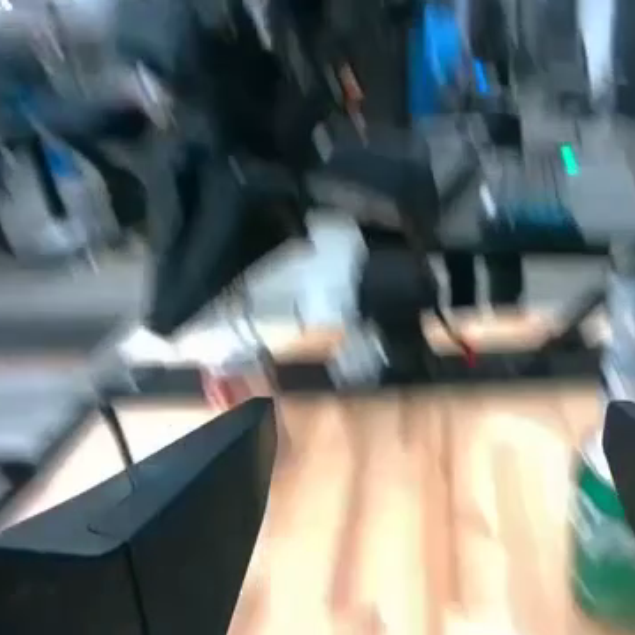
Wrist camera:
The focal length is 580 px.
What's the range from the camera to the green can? 360 millimetres
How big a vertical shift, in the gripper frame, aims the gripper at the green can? 228 millimetres down
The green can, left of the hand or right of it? right
